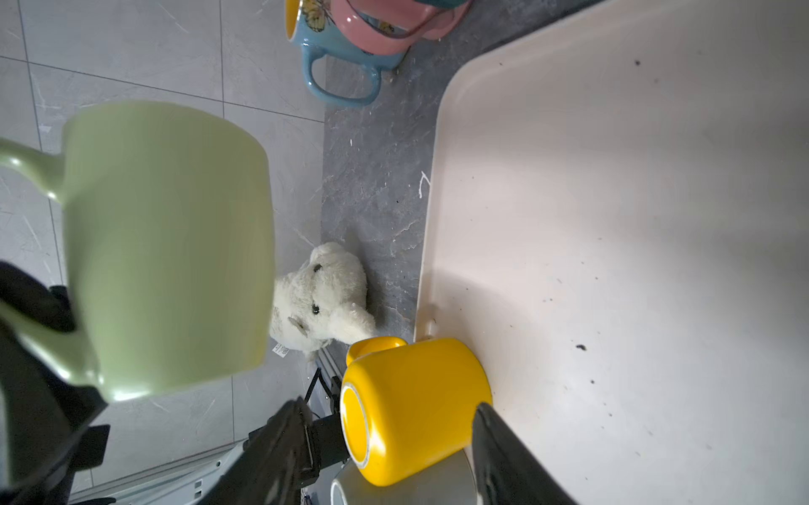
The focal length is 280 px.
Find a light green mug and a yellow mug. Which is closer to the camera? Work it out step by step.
Light green mug: pixel (156, 179), depth ≈ 10.4 cm
Yellow mug: pixel (414, 392), depth ≈ 19.2 cm
Compare the depths: 10.4 < 19.2
Answer: light green mug
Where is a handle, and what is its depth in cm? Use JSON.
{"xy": [313, 53], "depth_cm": 27.7}
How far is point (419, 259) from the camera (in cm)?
29.7
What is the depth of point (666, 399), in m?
0.13
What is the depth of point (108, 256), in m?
0.10
